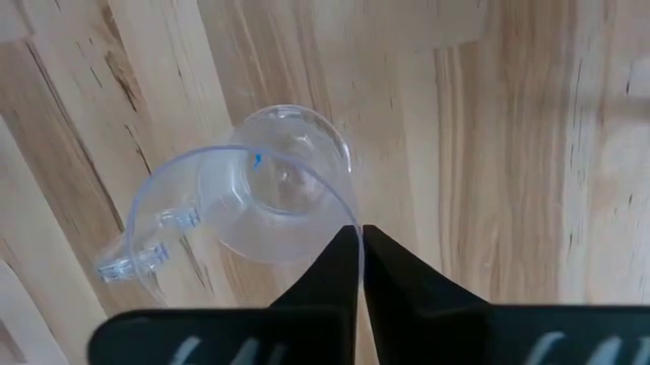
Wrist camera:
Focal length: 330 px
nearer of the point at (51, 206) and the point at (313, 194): point at (313, 194)
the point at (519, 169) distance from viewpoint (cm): 17.0
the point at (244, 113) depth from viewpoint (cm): 17.2
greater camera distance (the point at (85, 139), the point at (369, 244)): point at (85, 139)
